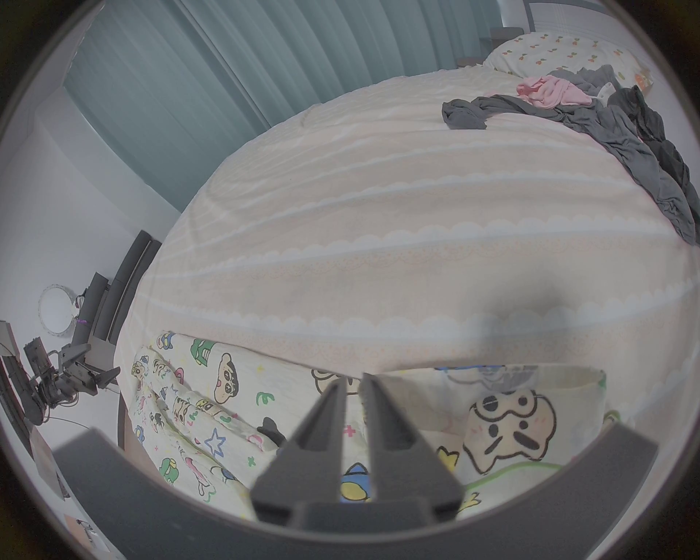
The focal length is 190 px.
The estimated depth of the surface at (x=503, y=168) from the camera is 0.150 m.
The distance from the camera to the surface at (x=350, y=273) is 0.159 m.
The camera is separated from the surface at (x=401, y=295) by 0.134 m.
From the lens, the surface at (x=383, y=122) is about 0.288 m away.
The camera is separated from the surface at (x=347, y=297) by 0.149 m.
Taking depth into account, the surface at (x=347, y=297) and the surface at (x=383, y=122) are 0.347 m apart.
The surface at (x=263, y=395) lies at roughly 0.131 m from the camera.
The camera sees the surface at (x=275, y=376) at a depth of 0.136 m.
